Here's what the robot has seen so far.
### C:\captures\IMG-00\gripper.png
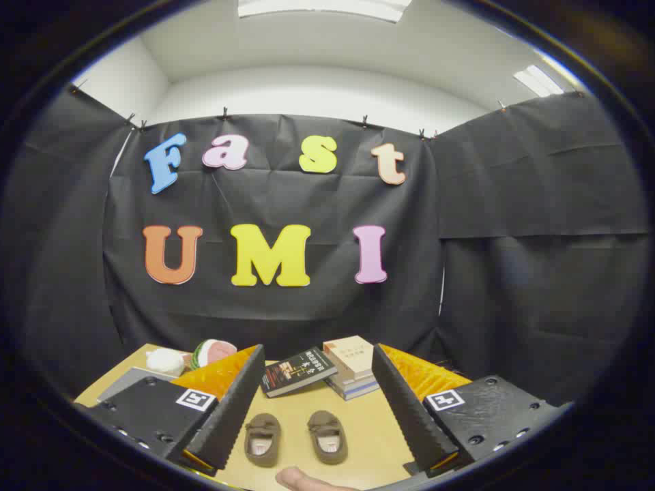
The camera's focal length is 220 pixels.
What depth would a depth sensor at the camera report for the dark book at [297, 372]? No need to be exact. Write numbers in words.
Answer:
sixty-one centimetres
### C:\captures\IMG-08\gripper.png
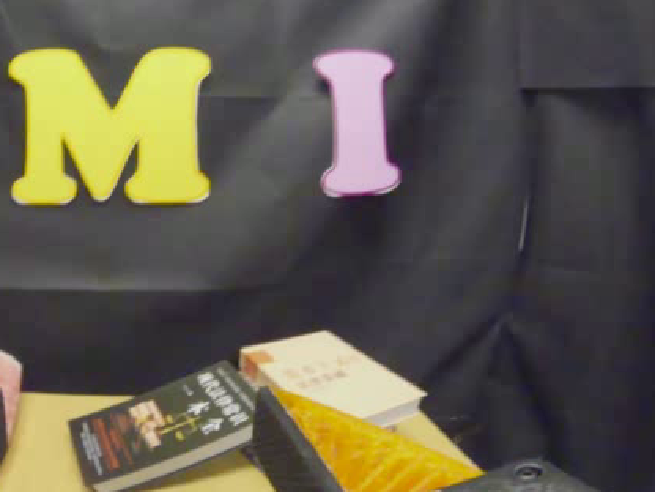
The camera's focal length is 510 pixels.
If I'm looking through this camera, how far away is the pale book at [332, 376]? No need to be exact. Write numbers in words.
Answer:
seventy-one centimetres
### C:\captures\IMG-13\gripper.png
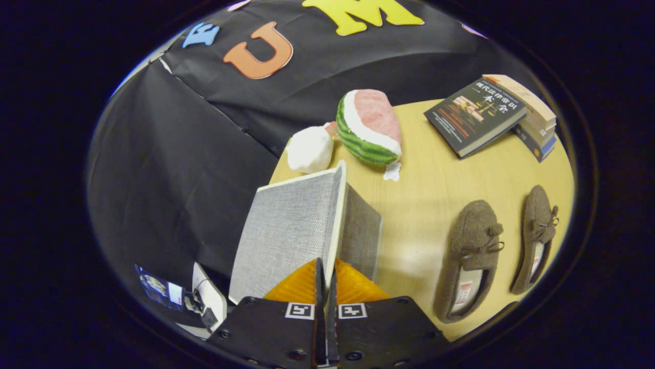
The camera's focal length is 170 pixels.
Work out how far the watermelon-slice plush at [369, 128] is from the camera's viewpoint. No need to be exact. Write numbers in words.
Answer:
thirty-three centimetres
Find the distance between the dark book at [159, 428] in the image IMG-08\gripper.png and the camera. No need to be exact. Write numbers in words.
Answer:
sixty-one centimetres
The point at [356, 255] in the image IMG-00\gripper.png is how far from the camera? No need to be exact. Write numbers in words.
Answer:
one hundred three centimetres
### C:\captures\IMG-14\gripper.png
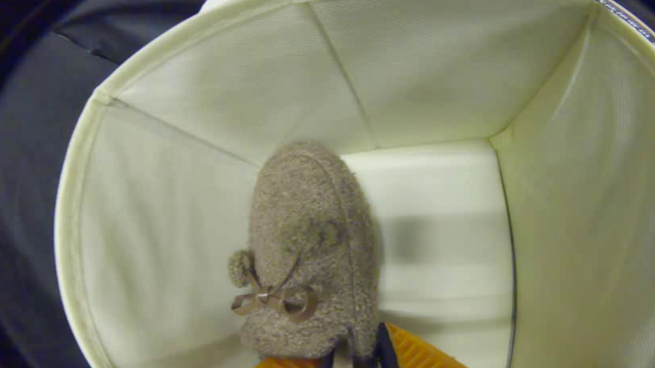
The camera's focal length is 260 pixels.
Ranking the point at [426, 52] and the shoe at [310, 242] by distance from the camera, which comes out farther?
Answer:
the shoe at [310, 242]
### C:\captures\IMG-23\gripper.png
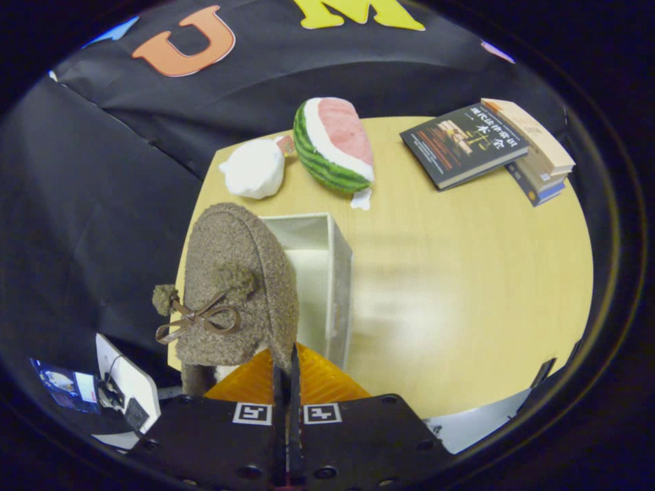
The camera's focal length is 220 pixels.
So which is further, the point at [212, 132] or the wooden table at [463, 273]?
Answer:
the point at [212, 132]
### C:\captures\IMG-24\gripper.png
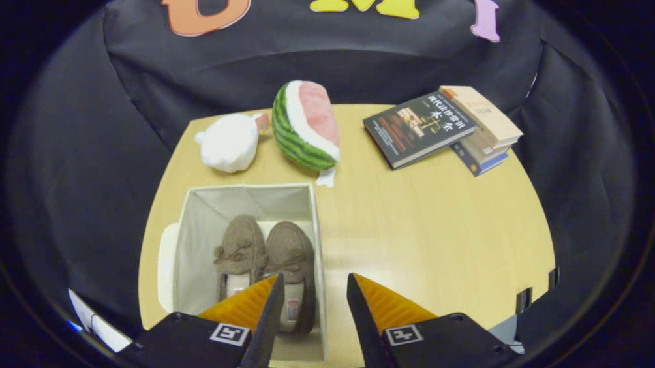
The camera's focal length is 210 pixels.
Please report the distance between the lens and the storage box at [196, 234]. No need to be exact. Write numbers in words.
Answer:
twenty-eight centimetres
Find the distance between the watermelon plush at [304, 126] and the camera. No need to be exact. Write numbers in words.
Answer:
forty-two centimetres
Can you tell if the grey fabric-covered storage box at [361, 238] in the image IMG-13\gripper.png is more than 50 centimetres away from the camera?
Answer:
no
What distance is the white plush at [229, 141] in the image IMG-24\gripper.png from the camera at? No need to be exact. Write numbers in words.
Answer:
forty-three centimetres
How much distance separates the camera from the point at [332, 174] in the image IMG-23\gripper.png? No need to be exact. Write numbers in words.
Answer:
thirty-nine centimetres
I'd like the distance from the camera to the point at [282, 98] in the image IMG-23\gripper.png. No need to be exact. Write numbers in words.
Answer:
fifty-four centimetres
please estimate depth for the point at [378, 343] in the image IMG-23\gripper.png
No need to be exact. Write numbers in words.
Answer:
thirty-three centimetres
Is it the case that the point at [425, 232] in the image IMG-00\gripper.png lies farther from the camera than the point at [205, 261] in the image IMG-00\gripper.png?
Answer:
yes
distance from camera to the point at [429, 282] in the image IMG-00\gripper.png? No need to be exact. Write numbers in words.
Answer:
one hundred six centimetres
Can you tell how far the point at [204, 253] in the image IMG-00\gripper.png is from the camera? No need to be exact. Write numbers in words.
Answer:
ninety centimetres
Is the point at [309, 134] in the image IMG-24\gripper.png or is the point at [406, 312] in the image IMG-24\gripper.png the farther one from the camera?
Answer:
the point at [309, 134] in the image IMG-24\gripper.png
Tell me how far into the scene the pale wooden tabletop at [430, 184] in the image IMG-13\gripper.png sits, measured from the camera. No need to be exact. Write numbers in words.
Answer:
thirty centimetres
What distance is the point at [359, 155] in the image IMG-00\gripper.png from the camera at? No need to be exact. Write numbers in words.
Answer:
one hundred nine centimetres
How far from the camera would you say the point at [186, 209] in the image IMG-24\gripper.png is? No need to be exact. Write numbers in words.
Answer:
twenty-six centimetres
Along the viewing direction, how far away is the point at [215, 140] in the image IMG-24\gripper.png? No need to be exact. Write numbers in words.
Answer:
forty-two centimetres
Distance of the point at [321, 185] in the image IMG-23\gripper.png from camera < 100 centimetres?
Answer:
yes
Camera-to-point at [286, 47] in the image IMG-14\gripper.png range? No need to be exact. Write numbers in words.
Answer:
nine centimetres
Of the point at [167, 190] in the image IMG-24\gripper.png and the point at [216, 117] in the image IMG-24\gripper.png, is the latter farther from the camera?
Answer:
yes
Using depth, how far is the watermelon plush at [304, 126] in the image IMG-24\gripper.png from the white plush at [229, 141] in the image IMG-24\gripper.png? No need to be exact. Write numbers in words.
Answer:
seventeen centimetres
